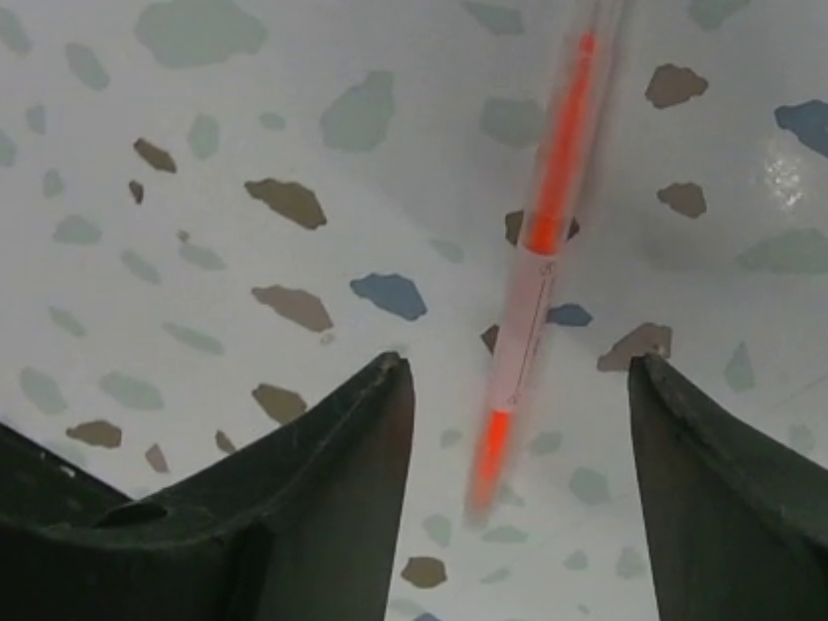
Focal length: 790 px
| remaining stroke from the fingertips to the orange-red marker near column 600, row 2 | 0.045 m |
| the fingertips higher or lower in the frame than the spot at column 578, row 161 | lower |
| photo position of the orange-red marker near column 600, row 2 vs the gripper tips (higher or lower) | higher |
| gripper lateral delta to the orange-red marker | right by 0.015 m |
